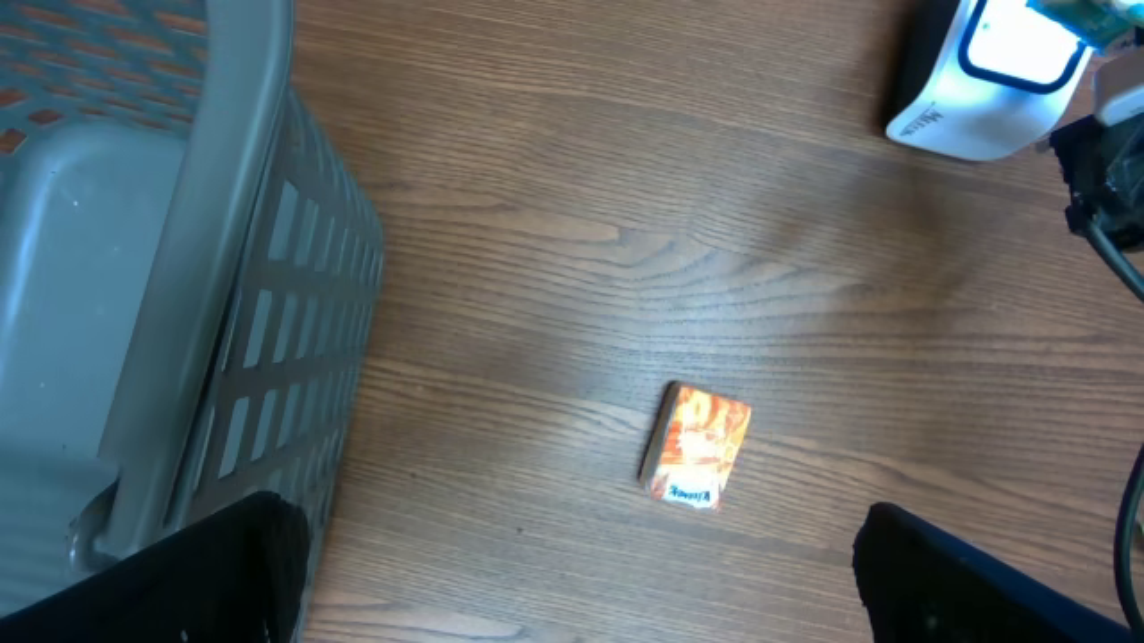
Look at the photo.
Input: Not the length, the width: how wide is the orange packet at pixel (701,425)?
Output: roughly 5.5 centimeters
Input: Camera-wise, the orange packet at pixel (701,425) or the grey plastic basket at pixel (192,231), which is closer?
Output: the grey plastic basket
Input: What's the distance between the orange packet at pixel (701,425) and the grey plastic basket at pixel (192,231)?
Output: roughly 31.8 centimeters
